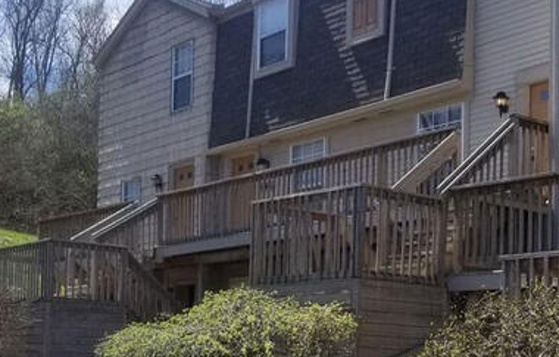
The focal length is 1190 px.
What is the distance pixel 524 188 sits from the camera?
13.2 meters

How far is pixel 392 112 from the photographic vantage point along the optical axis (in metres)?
18.6

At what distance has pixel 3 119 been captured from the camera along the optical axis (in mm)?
42602

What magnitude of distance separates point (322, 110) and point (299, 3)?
239 centimetres

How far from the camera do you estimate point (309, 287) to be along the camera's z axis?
13.3m

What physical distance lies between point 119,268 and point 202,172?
4.50 meters

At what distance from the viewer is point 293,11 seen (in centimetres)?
2114

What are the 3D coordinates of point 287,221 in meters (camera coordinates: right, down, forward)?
(0.09, 0.49, 13.85)

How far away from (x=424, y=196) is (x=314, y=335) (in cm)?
238

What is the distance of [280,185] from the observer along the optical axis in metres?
17.9

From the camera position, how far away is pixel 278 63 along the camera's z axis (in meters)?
21.4

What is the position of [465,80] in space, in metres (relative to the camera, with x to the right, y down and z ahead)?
(2.66, -1.41, 17.04)

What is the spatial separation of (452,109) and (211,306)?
6418mm

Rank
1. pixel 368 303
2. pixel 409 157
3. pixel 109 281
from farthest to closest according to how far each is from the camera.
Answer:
pixel 109 281 > pixel 409 157 > pixel 368 303

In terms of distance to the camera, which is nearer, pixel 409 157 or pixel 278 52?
pixel 409 157

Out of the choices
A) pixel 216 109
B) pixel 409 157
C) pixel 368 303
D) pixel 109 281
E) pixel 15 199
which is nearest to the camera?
pixel 368 303

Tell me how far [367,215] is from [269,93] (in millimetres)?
8835

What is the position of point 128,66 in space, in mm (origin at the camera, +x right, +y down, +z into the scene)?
(-3238, -2402, 25739)

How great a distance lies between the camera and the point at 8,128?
139 feet

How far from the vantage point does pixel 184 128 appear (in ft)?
78.4

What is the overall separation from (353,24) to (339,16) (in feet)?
1.86

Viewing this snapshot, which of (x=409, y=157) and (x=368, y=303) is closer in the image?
(x=368, y=303)
